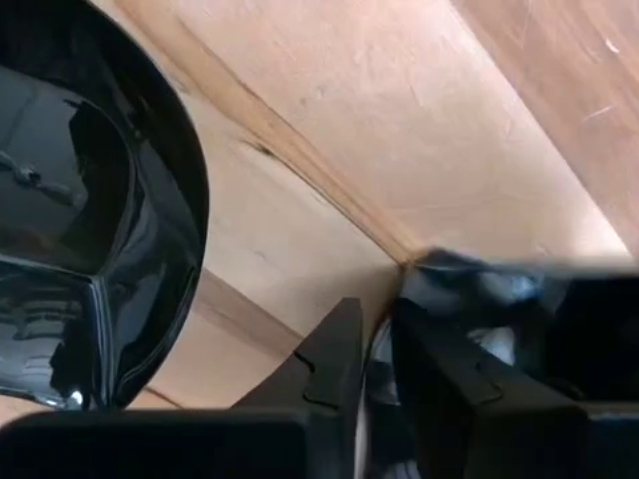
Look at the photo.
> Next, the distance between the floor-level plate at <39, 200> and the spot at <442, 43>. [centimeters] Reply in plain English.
A string stretched from the floor-level plate at <39, 200> to the spot at <442, 43> would measure 10.2cm.
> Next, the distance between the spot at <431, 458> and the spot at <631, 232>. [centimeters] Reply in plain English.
A string stretched from the spot at <431, 458> to the spot at <631, 232> would measure 10.0cm.
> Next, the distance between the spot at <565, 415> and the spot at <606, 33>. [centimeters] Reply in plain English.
A string stretched from the spot at <565, 415> to the spot at <606, 33> would measure 10.3cm.
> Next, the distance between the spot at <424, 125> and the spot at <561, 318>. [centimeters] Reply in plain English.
A string stretched from the spot at <424, 125> to the spot at <561, 318> would measure 8.0cm.
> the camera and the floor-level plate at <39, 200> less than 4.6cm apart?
no
